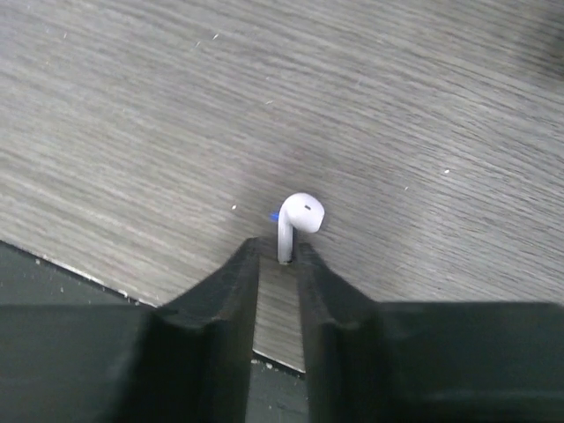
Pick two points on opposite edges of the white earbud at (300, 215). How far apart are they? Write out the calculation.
Real span: about 2.5 cm
Opposite edges: (277, 240), (317, 199)
Span in pixels = sqrt((317 - 277)^2 + (240 - 199)^2) = 57 px
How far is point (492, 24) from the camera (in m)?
0.141
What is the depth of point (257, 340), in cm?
15.5
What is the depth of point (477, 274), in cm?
14.6
